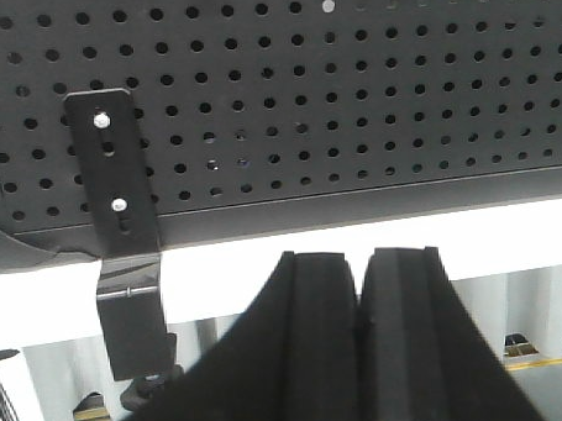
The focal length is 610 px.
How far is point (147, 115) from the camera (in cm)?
29.7
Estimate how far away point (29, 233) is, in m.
0.309
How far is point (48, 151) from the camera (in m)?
0.294
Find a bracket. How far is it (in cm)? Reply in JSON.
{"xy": [101, 117], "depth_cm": 29.0}
